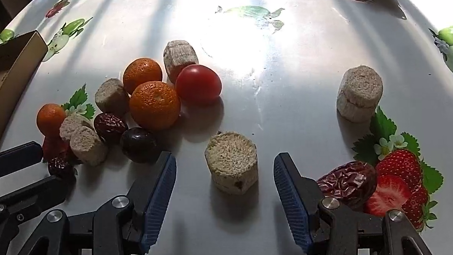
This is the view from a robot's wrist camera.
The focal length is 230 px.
### To put the largest at the image centre by turning the camera, should the camera turn right or left?
[A] right
[B] left
B

### If the largest were moved halfway toward the beige cylinder near column 231, row 167, would it then be right of the beige cylinder near column 231, row 167 in the camera's view?
[A] yes
[B] no
B

### If a robot asked for the leftmost of the dark plum and the beige cylinder near column 231, row 167 picked the dark plum, did it make a mistake?
[A] no
[B] yes
A

### Should the camera swing left or right to bring the dark plum toward the centre of the view?
[A] left
[B] right
A

